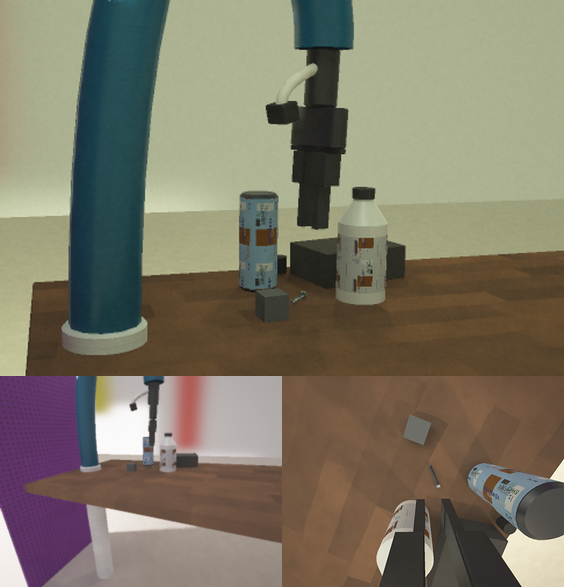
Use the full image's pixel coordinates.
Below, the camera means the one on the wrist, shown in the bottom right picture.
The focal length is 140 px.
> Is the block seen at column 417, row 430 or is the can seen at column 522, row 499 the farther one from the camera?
I think the block.
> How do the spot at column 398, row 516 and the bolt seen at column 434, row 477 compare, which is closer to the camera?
The spot at column 398, row 516 is closer.
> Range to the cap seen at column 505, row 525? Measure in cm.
I'd estimate 23.4 centimetres.
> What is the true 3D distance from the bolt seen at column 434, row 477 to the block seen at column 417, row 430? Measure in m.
Estimated: 0.082 metres.
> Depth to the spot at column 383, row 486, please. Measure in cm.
Close to 24.1 centimetres.
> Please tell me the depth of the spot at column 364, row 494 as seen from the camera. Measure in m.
Estimated at 0.245 metres.
